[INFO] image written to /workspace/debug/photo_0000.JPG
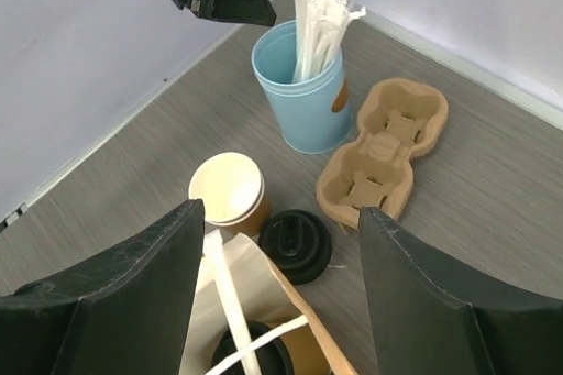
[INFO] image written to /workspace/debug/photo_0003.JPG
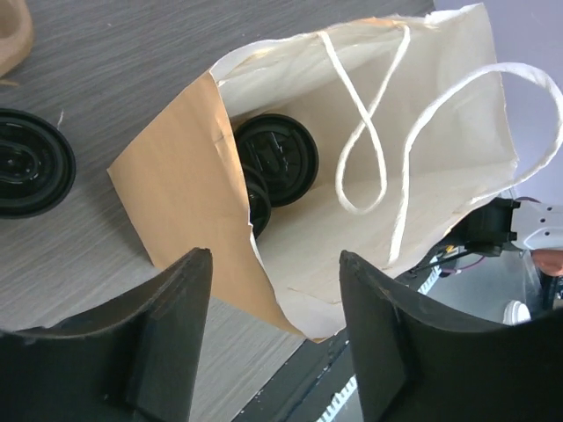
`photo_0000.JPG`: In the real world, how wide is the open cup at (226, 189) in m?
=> A grasp on the open cup at (226, 189) requires a jaw opening of about 0.105 m.
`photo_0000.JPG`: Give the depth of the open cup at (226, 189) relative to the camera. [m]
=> The distance from the camera to the open cup at (226, 189) is 0.500 m.
